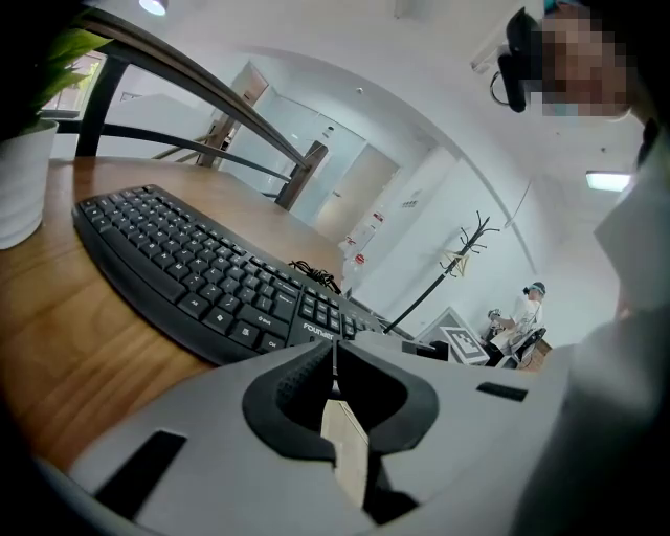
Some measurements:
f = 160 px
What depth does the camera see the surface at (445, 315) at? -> approx. 5.7 feet
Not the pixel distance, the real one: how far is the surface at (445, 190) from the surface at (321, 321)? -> approx. 6.2 feet
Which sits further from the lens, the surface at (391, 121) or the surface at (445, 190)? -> the surface at (391, 121)
